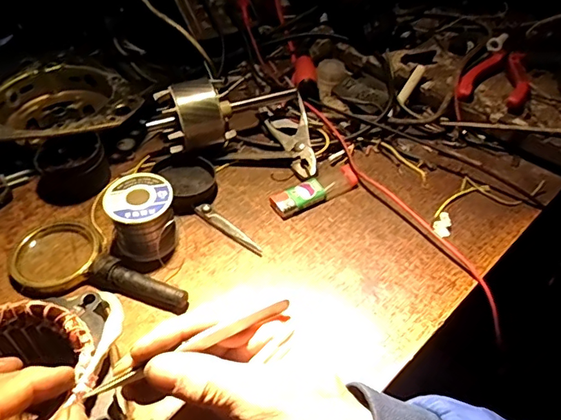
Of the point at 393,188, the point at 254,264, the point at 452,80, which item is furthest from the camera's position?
the point at 452,80

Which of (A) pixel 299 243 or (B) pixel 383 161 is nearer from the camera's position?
(A) pixel 299 243

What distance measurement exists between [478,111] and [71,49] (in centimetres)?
47.3

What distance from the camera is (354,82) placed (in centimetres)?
53.8

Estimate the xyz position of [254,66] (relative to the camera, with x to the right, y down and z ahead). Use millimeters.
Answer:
(-31, -168, 579)

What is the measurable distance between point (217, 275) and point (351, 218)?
12.8 cm

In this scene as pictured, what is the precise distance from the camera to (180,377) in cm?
25.2

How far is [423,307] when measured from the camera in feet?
1.24

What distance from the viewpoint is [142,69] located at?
58.2cm

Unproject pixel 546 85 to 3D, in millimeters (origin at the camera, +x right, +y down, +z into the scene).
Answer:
(277, -129, 517)

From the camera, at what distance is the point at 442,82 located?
1.713ft

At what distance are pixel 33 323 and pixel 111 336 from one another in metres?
0.06

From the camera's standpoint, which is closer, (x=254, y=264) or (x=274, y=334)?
(x=274, y=334)

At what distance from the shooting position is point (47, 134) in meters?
0.44

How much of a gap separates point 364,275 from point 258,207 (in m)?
0.11

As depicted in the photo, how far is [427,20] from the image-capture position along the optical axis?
0.62 meters

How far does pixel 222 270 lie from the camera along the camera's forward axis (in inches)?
15.70

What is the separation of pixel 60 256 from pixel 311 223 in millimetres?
209

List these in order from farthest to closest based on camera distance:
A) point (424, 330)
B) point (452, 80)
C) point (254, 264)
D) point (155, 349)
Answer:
point (452, 80)
point (254, 264)
point (424, 330)
point (155, 349)

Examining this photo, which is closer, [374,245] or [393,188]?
[374,245]

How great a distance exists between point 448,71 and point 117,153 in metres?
0.36

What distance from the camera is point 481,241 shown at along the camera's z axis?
1.384ft

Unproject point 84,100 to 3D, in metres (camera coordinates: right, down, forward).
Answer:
(-0.211, -0.118, 0.534)
